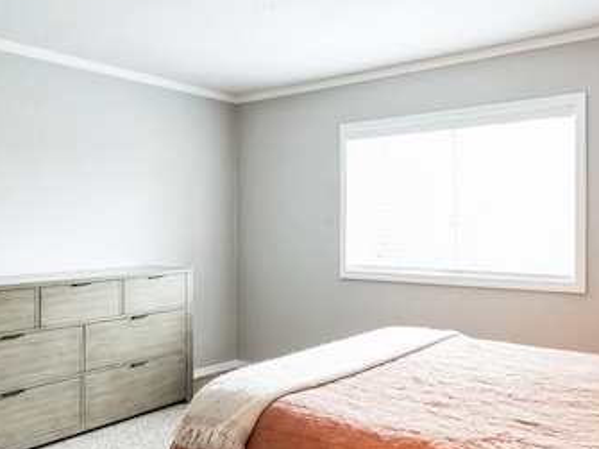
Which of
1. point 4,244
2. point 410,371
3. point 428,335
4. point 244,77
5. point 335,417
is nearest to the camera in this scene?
point 335,417

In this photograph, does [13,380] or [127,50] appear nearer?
[13,380]

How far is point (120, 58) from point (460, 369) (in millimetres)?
3057

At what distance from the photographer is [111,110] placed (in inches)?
170

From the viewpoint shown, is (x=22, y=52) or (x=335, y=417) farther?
(x=22, y=52)

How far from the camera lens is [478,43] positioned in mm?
3644

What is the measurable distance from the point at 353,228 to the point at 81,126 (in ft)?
6.84

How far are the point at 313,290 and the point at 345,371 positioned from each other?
7.77 ft

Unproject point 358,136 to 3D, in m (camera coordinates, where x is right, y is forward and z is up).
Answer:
(0.46, 4.47, 0.67)

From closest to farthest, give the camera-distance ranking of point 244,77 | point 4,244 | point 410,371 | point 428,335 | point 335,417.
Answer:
point 335,417
point 410,371
point 428,335
point 4,244
point 244,77

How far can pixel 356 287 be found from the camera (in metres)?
4.43

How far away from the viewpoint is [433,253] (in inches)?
162

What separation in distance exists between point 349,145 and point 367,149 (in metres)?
0.15

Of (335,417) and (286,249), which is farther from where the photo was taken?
(286,249)

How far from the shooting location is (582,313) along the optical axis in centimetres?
336

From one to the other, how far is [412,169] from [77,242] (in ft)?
7.92

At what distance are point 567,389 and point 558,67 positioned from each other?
2161mm

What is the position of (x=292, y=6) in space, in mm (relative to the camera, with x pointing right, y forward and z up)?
(-30, 3070, 1134)

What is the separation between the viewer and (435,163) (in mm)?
4104

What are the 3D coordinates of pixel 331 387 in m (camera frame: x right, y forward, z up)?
(0.12, 2.12, -0.60)

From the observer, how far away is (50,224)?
399cm

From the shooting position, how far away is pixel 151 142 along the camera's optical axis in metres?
4.56

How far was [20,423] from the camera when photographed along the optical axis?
327cm
